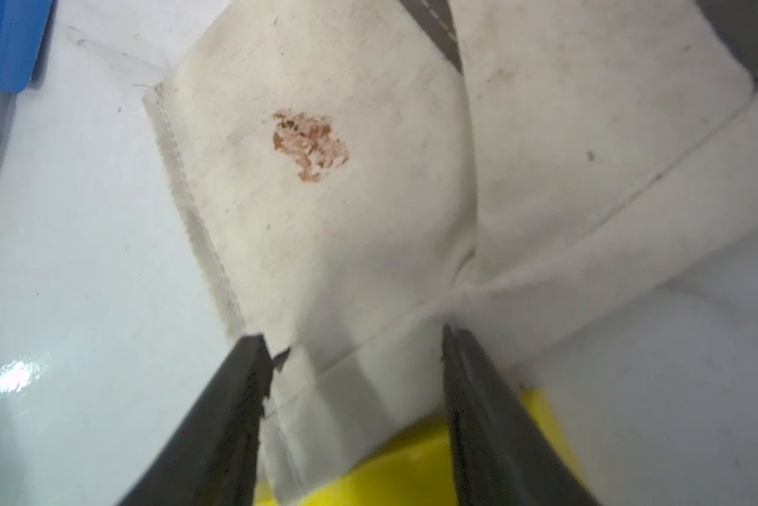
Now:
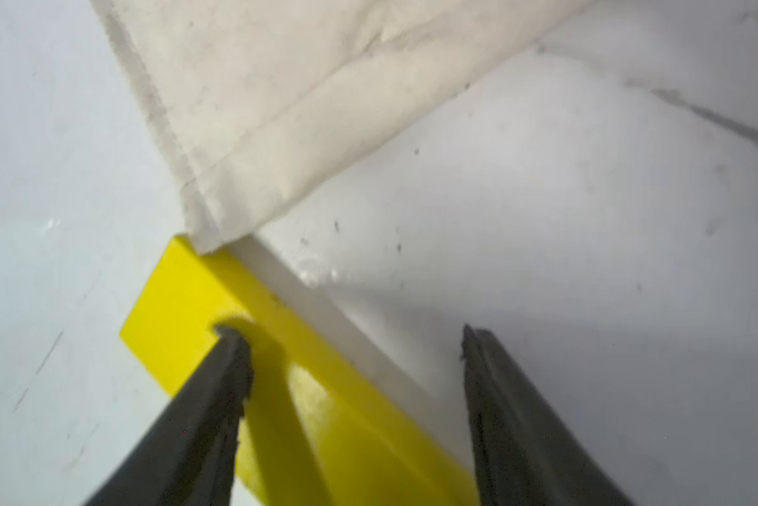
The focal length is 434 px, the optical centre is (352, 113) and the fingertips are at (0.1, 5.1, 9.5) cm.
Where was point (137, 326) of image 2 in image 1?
out of view
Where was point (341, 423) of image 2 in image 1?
out of view
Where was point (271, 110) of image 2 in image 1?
[354, 339]
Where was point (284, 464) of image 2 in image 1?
out of view
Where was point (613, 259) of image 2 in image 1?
out of view
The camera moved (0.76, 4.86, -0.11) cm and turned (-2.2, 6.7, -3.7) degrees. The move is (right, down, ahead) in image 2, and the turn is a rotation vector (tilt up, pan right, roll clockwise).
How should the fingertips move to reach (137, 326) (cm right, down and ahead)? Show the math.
In image 1: out of view, so can't triangulate
Estimated depth ≈ 11.0 cm
Right of the camera ≈ -5.4 cm
Down from the camera ≈ 5.0 cm
Offset = (right, down, depth) − fingertips = (-5.4, 5.0, 11.0) − (0.1, 5.1, 9.5) = (-5.5, -0.1, 1.5) cm
Between the fingers? no
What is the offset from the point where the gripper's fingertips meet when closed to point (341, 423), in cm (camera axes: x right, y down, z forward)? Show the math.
In image 1: out of view, so can't triangulate
Estimated depth ≈ 9.1 cm
Right of the camera ≈ -0.2 cm
Down from the camera ≈ 6.1 cm
Offset = (right, down, depth) − fingertips = (-0.2, 6.1, 9.1) − (0.1, 5.1, 9.5) = (-0.3, 1.0, -0.4) cm
Between the fingers? yes
